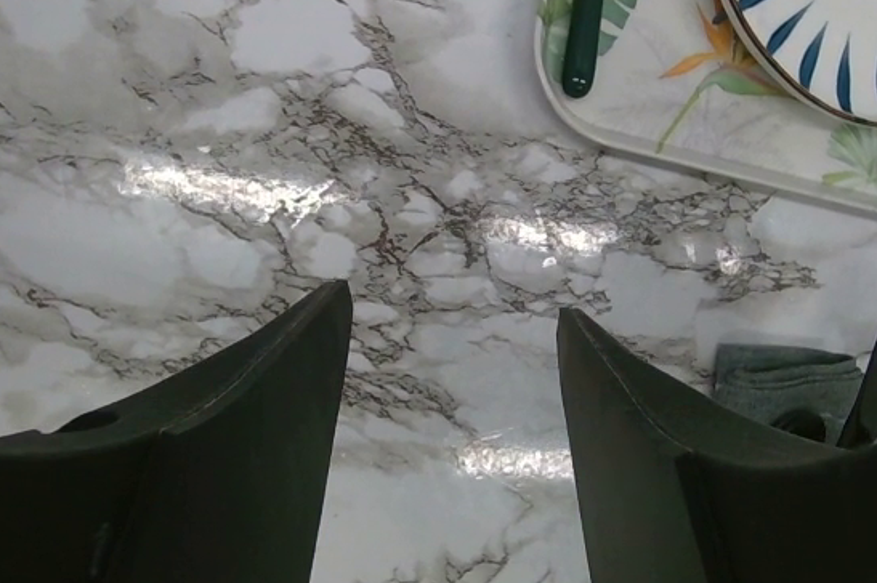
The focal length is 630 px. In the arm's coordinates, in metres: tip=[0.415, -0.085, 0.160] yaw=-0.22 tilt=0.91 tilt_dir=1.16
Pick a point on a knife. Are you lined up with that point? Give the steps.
Knife: at (871, 410)
Where the gripper would land, going straight down: (386, 292)
Gap right in the image ≈ 0.209 m
Gap up in the image ≈ -0.053 m
Image right, in the arm's axes = (cos(yaw), sin(yaw)) = (cos(-0.22), sin(-0.22)) = (0.976, -0.218)
Image up, in the arm's axes = (-sin(yaw), cos(yaw)) = (0.218, 0.976)
Move = gap right * image right + gap up * image up = 0.209 * (0.976, -0.218) + (-0.053) * (0.218, 0.976) = (0.192, -0.097) m
Target = tip + move = (0.415, -0.085) + (0.192, -0.097) = (0.607, -0.182) m
Length of the move = sqrt(0.192^2 + (-0.097)^2) = 0.215 m
Lined up (within 0.02 m)? 0.215 >= 0.02, so no
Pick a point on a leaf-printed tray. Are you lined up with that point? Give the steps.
Leaf-printed tray: at (682, 95)
Where the gripper would land, going straight down: (386, 292)
Gap right in the image ≈ 0.145 m
Gap up in the image ≈ 0.096 m
Image right, in the arm's axes = (cos(yaw), sin(yaw)) = (cos(-0.22), sin(-0.22)) = (0.976, -0.218)
Image up, in the arm's axes = (-sin(yaw), cos(yaw)) = (0.218, 0.976)
Move = gap right * image right + gap up * image up = 0.145 * (0.976, -0.218) + 0.096 * (0.218, 0.976) = (0.162, 0.062) m
Target = tip + move = (0.415, -0.085) + (0.162, 0.062) = (0.577, -0.023) m
Length of the move = sqrt(0.162^2 + 0.062^2) = 0.173 m
Lined up (within 0.02 m)? 0.173 >= 0.02, so no
